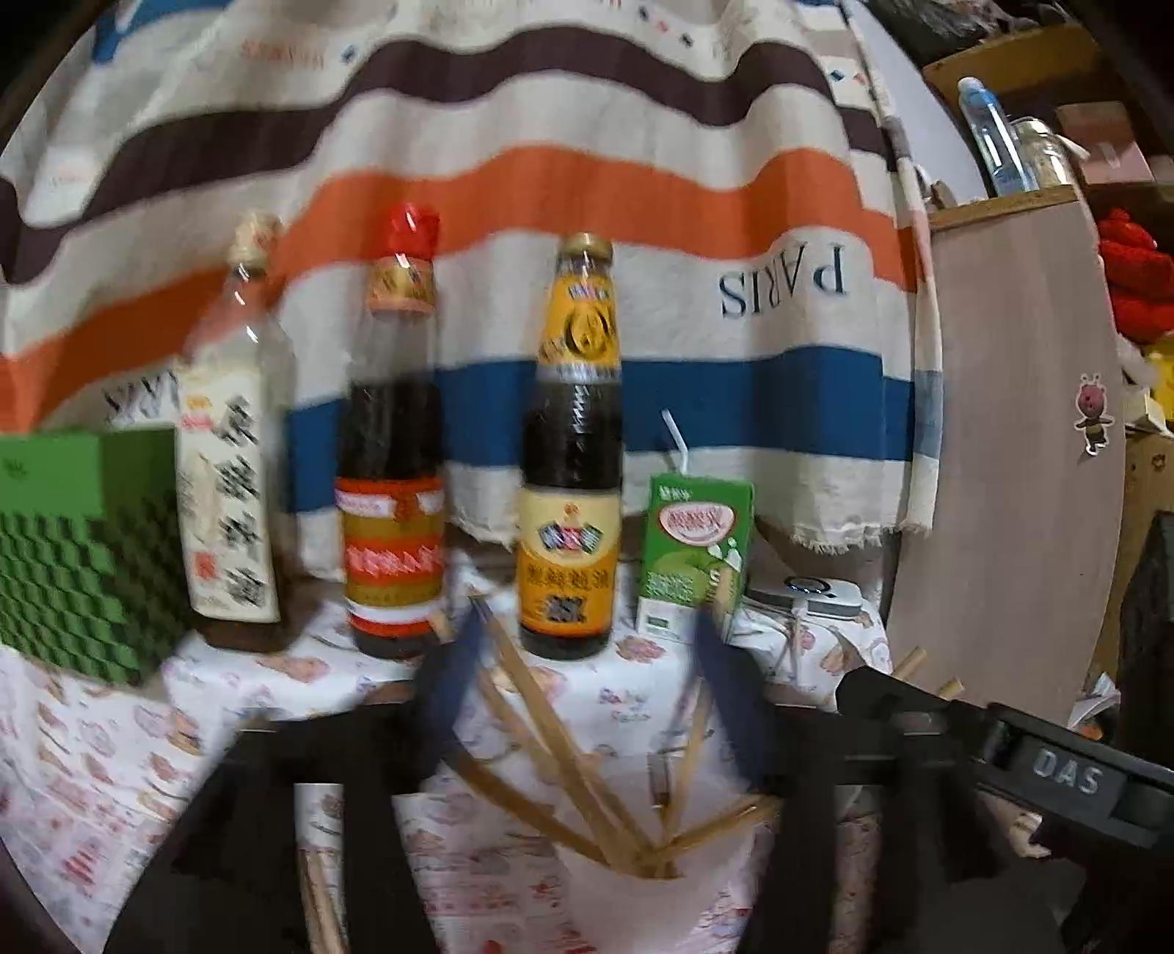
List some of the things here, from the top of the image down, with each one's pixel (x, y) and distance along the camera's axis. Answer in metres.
clear plastic bottle: [235, 368]; 0.177 m
clear plastic bottle: [389, 485]; 0.216 m
glass sauce bottle: [570, 507]; 0.237 m
green drink carton: [698, 536]; 0.271 m
white electronic device: [822, 597]; 0.316 m
wooden chopstick: [679, 796]; 0.200 m
wooden chopstick: [748, 810]; 0.165 m

